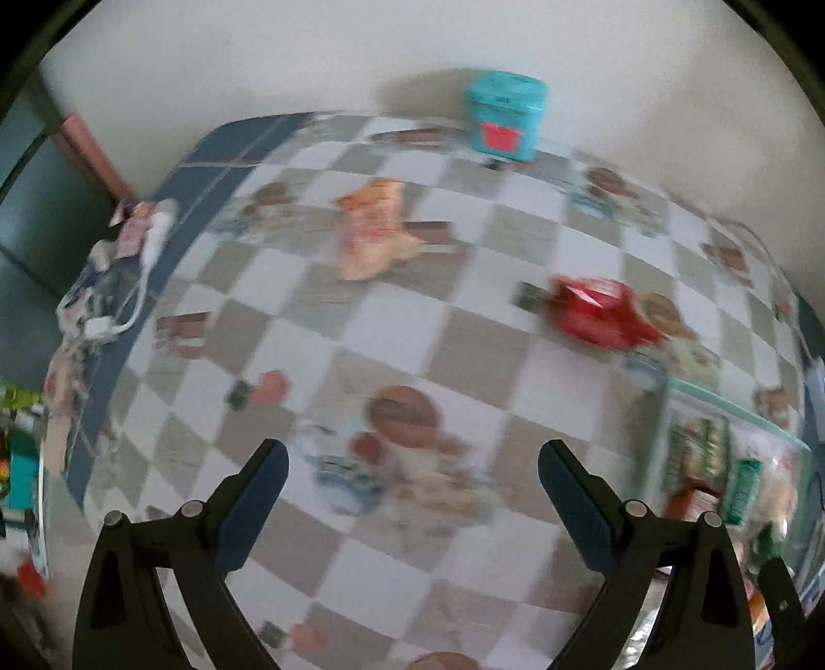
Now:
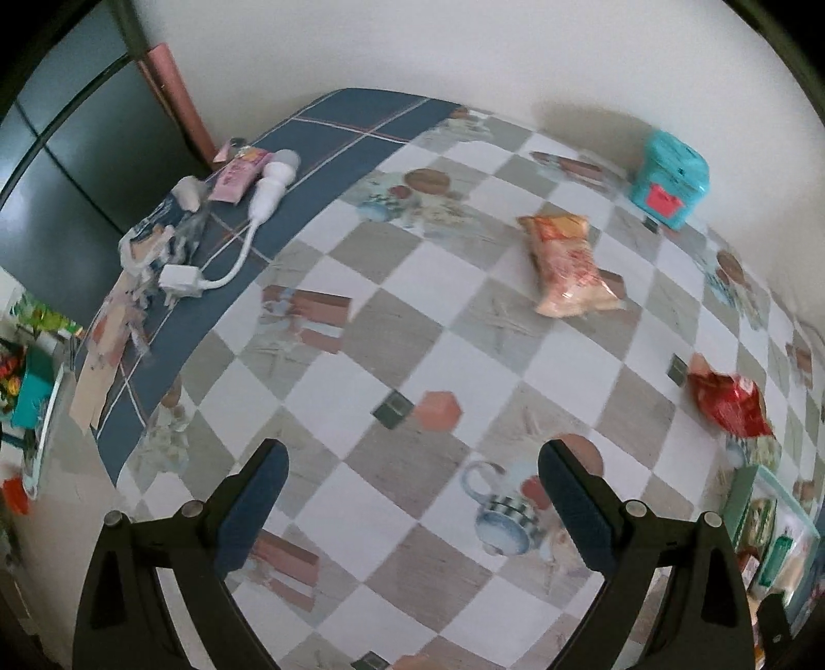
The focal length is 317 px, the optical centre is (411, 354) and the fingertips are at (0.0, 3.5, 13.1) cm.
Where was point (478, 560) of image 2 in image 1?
[327, 522]
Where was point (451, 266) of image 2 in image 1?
[280, 262]
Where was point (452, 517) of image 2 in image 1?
[295, 481]
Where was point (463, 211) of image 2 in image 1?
[296, 211]
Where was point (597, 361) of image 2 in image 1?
[419, 309]
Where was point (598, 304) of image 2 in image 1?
[400, 254]
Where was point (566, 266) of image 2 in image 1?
[361, 229]
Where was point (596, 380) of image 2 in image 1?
[419, 327]
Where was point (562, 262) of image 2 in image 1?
[358, 227]
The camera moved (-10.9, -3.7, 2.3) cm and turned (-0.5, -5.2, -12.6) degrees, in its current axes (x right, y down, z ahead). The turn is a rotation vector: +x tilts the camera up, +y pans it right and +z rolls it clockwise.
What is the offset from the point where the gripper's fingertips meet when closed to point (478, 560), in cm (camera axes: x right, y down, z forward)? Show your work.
In image 1: (327, 522)
Lens distortion: too large to triangulate
Estimated depth ≈ 17.6 cm
Right of the camera ≈ 4.5 cm
Down from the camera ≈ 13.8 cm
Offset = (right, down, depth) - fingertips = (4.5, 13.8, 17.6) - (0.0, 3.5, 13.1) = (4.5, 10.3, 4.5) cm
Between the fingers? no
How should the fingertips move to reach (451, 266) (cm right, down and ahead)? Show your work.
In image 1: (280, 262)
Lens distortion: too large to triangulate
Estimated depth ≈ 25.9 cm
Right of the camera ≈ 3.4 cm
Down from the camera ≈ -7.4 cm
Offset = (right, down, depth) - fingertips = (3.4, -7.4, 25.9) - (0.0, 3.5, 13.1) = (3.4, -10.9, 12.8) cm
Between the fingers? no
